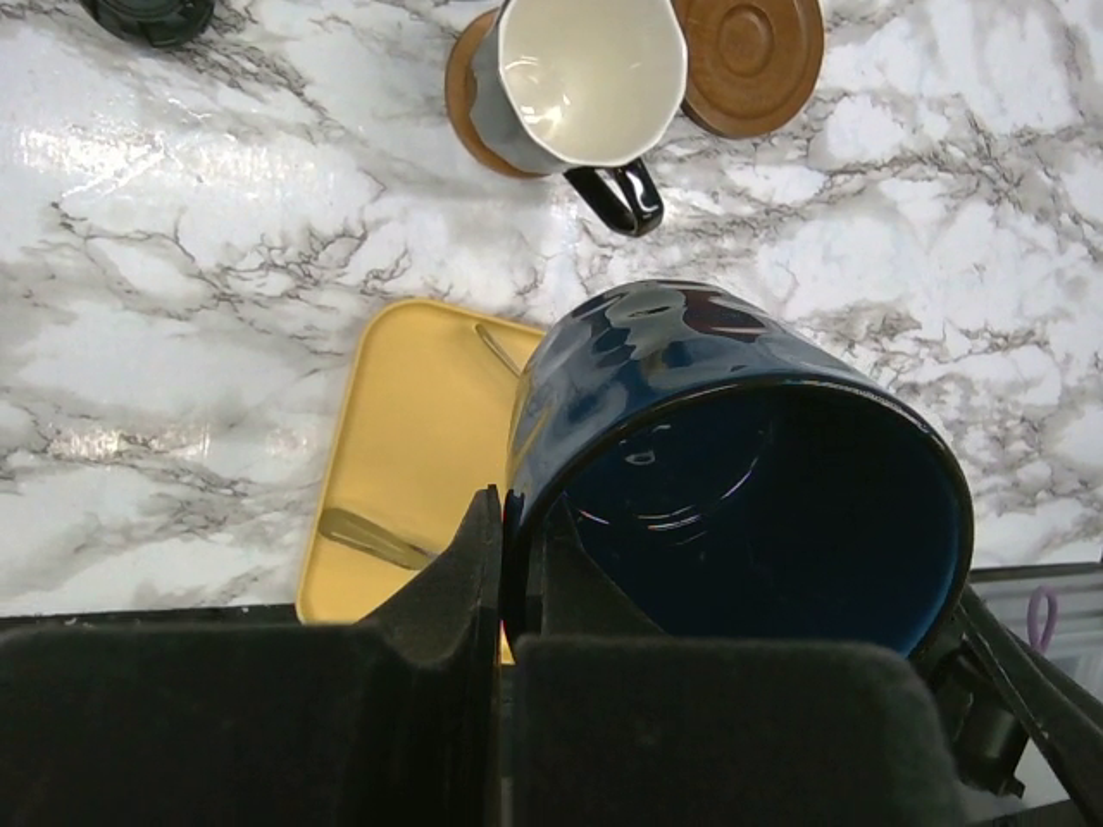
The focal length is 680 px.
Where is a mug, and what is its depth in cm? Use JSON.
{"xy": [755, 491], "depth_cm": 19.3}
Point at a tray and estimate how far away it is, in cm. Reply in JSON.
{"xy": [423, 426], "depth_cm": 40.8}
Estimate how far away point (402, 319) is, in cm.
38.9
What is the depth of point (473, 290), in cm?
40.2
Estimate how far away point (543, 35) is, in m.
0.288
